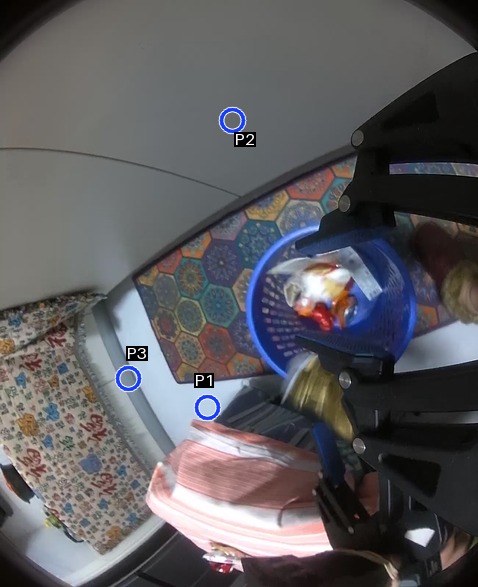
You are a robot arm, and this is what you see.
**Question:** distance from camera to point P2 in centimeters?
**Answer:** 21.2 cm

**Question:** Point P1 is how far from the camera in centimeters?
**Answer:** 79.7 cm

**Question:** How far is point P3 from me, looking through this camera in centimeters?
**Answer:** 95.7 cm

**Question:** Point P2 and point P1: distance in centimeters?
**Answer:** 87.9 cm

